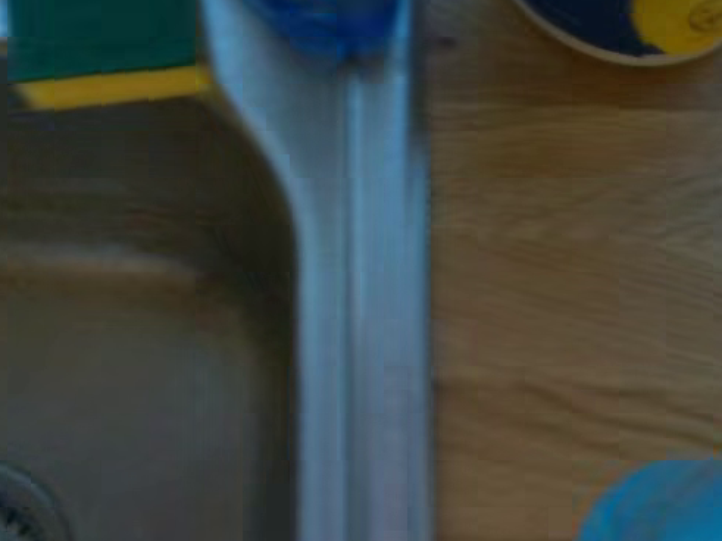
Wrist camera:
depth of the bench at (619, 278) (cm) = 29
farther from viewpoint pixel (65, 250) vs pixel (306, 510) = pixel (65, 250)
